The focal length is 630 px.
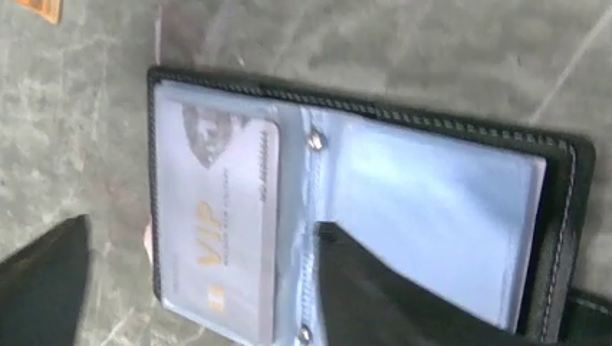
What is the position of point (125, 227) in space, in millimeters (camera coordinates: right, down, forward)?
(-84, 25, 282)

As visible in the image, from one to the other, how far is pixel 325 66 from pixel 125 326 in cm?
17.8

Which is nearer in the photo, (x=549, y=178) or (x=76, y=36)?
(x=549, y=178)

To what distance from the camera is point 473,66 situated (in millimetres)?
173

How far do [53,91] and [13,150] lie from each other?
60mm

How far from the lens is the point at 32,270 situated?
10.2 cm

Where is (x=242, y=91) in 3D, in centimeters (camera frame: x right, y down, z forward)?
(-2.2, -2.8, 21.2)

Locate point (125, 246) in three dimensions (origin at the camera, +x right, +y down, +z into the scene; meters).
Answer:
(-0.085, 0.034, 0.286)

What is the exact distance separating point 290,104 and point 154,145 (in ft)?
0.22

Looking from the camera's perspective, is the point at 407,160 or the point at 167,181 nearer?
the point at 407,160

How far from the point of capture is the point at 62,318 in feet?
0.39

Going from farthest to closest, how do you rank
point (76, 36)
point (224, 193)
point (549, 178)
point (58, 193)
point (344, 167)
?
1. point (58, 193)
2. point (76, 36)
3. point (224, 193)
4. point (344, 167)
5. point (549, 178)

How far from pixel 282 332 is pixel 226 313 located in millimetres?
25

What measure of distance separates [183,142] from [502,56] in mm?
114

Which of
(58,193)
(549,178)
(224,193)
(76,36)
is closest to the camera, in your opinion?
(549,178)

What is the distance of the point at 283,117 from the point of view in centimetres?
20.1

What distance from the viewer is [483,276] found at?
177mm

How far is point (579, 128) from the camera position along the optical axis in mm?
162

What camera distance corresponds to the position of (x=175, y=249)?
0.25m

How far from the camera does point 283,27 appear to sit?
20.4cm

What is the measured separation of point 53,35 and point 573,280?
235 millimetres

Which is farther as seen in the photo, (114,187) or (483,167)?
(114,187)

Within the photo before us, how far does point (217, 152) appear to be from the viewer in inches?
8.62
